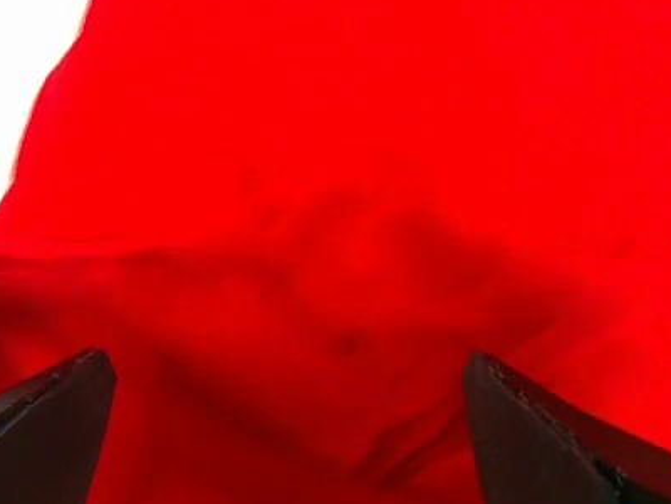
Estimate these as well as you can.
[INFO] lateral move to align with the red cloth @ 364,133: right 18 mm
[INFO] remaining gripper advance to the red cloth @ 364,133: 51 mm
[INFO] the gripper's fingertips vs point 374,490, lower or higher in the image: higher
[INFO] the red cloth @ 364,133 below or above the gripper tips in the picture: above
